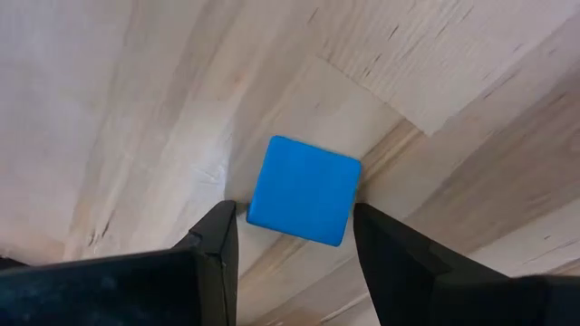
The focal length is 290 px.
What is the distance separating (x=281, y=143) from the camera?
0.293ft

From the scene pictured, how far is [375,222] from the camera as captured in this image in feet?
0.289

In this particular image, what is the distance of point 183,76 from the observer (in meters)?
0.082

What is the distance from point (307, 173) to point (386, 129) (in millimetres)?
27

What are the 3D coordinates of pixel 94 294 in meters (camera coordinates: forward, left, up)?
(0.039, 0.027, -0.018)

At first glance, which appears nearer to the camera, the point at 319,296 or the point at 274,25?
the point at 274,25

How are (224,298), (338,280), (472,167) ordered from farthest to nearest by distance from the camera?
(338,280), (472,167), (224,298)

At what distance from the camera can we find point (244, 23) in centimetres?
7.3

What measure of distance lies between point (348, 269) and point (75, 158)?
114 mm

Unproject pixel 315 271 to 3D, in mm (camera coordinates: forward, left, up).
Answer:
(129, -10, -47)

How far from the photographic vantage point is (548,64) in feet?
0.238

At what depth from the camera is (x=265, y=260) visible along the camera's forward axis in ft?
0.418

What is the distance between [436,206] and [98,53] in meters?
0.115

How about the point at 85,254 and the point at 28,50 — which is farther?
the point at 85,254

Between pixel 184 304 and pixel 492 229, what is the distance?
0.360 feet

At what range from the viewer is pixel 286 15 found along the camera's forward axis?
7.1cm

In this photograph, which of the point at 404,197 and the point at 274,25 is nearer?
the point at 274,25

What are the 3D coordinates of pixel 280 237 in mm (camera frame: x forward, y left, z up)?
(118, 5, -29)

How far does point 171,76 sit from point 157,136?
2.2 cm

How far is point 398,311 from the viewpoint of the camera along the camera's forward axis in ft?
0.250

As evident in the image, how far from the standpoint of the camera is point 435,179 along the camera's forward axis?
0.314 ft

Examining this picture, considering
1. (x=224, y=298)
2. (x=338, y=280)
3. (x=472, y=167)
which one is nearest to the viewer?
(x=224, y=298)
